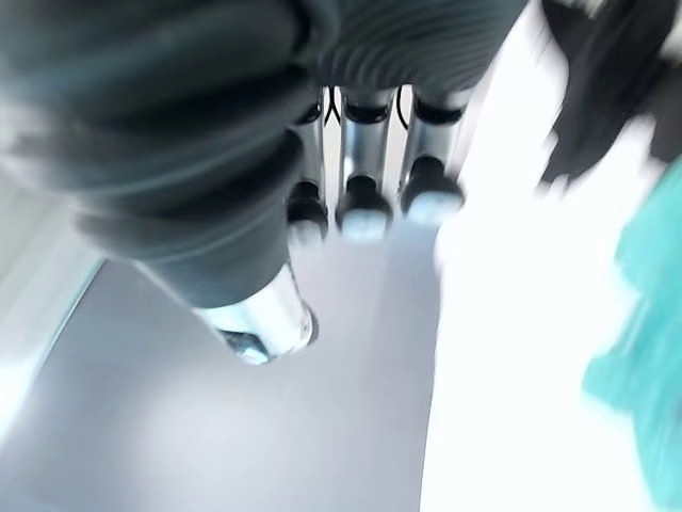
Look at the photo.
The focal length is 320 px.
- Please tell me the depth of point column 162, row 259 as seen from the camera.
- 0.079 m.
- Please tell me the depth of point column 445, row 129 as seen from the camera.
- 0.147 m.
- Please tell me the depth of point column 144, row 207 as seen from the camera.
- 0.067 m.
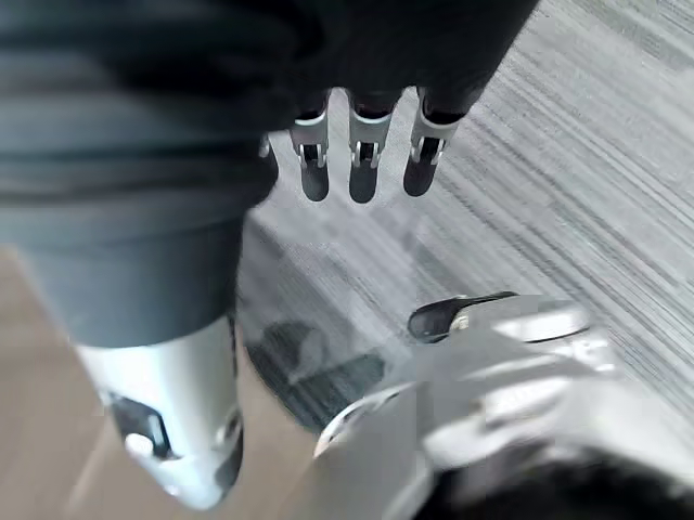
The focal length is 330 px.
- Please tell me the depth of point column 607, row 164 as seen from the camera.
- 0.591 m.
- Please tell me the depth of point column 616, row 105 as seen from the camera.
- 0.603 m.
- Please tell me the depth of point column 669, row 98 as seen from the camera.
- 0.589 m.
